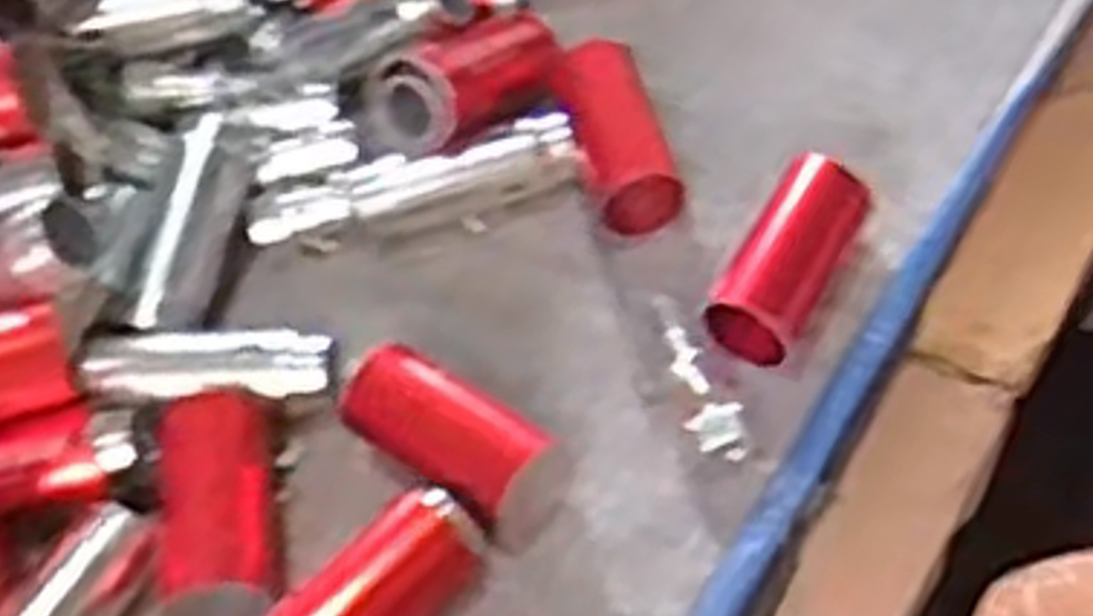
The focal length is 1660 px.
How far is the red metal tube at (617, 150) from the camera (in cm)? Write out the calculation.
Edge pixels: (586, 40), (651, 234)
Real span ≈ 6.5 cm
Apparent span = √((651 - 586)² + (234 - 40)²) = 205 px
Distance = focal length × real span / apparent span = 1660 × 6.5 / 205 = 52.6 cm
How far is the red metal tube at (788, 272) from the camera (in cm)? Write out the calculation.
Edge pixels: (847, 166), (728, 354)
Real span ≈ 6.7 cm
Apparent span = √((847 - 728)² + (354 - 166)²) = 222 px
Distance = focal length × real span / apparent span = 1660 × 6.7 / 222 = 50.1 cm
